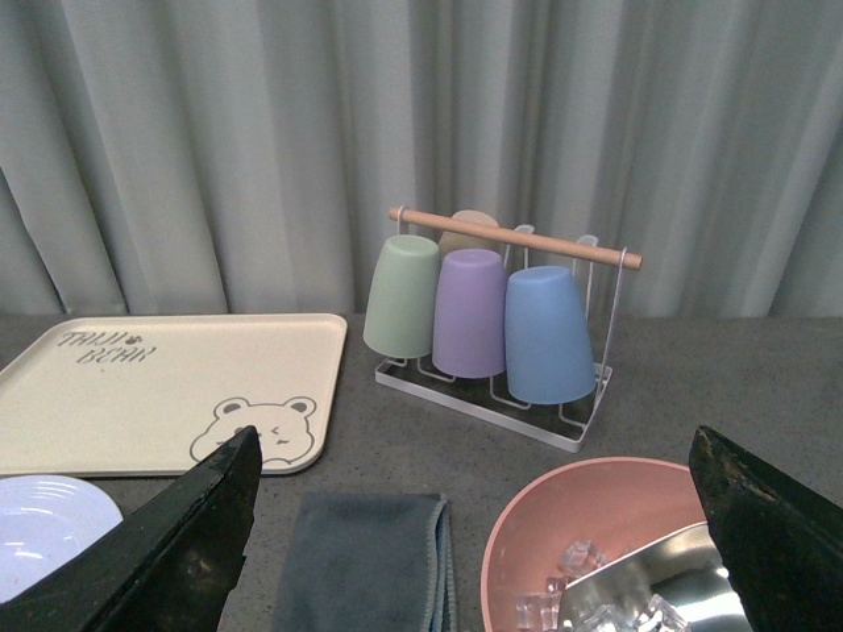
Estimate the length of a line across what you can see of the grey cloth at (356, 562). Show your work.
Physical size ≈ 12.5 cm
Edge pixels: (285, 562), (451, 562)
Size in pixels = 451 - 285 = 166 px
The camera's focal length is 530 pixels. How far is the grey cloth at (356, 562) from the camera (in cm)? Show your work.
Distance = focal length · physical size / size in pixels = 530 · 12.5 / 166 = 39.9 cm
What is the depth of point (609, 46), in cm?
56.2
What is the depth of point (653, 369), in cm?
60.9
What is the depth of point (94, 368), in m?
0.628
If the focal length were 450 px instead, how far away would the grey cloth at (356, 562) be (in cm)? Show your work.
Distance = focal length · physical size / size in pixels = 450 · 12.5 / 166 = 33.9 cm
